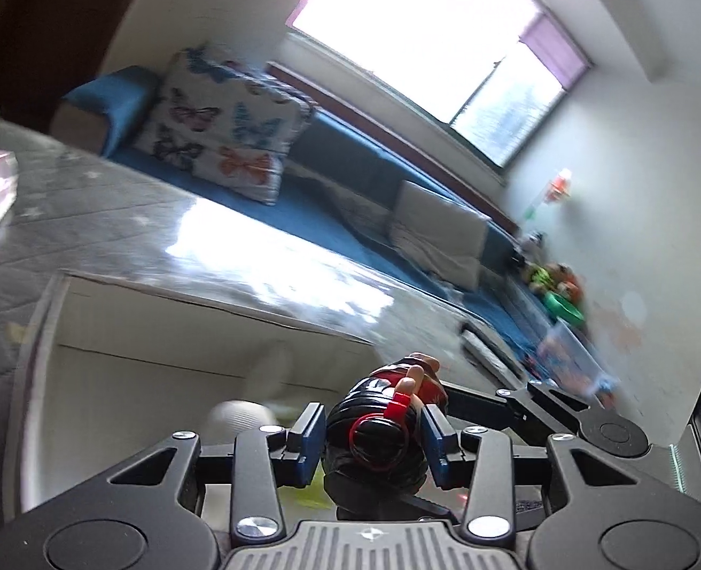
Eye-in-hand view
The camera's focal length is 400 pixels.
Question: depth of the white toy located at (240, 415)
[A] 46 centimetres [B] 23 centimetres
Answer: [B]

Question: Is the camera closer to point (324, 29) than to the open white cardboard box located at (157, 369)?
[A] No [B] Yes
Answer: [A]

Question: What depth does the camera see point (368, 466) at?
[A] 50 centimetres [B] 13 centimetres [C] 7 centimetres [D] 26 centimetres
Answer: [B]

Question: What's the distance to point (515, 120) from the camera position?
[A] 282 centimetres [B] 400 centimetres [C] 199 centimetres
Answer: [A]

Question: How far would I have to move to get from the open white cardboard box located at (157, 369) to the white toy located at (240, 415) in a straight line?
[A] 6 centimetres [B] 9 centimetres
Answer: [B]

